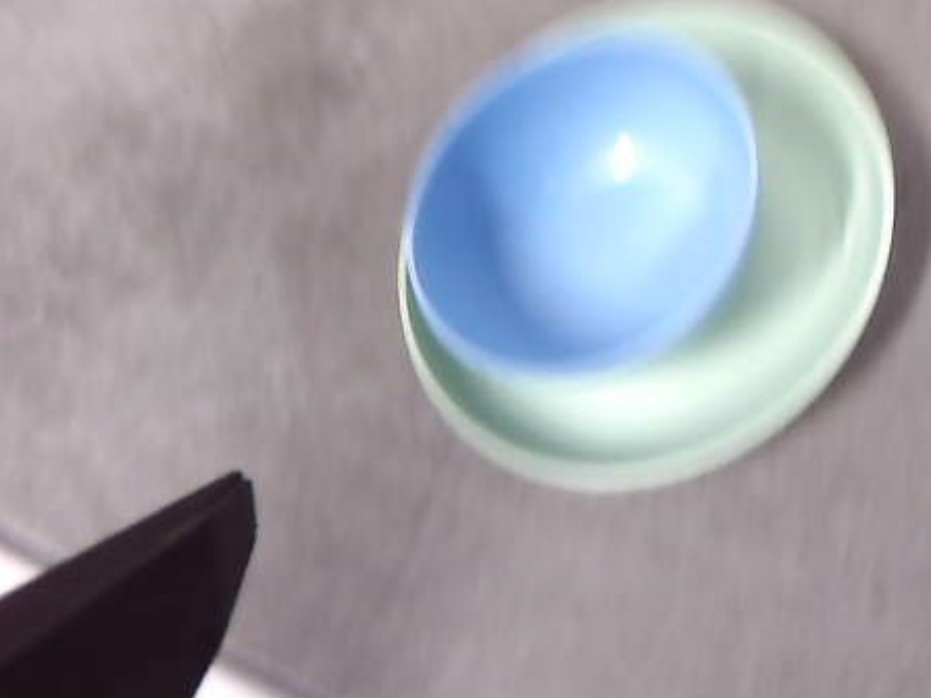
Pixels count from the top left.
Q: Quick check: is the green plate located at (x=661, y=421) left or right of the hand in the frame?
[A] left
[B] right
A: [B]
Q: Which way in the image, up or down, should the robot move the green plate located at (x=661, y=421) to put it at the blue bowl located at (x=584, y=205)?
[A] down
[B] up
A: [B]
